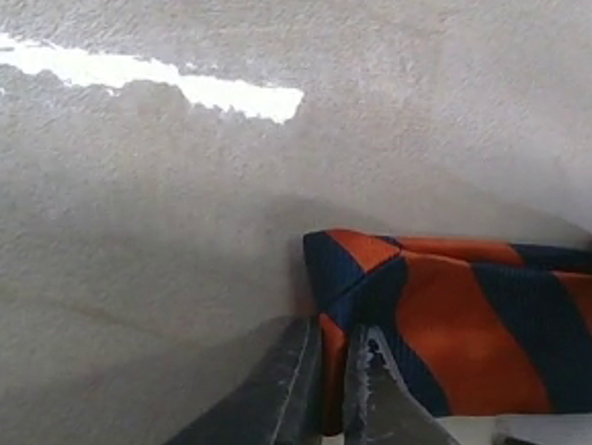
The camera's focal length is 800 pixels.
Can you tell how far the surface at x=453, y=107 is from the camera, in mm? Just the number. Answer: 174
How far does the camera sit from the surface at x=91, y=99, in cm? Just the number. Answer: 13.5
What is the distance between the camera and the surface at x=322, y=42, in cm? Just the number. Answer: 15.6
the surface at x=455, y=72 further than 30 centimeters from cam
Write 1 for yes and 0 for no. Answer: 0
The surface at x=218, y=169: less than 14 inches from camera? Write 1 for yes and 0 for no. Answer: 1
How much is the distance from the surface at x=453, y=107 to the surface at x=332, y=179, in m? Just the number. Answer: 0.035
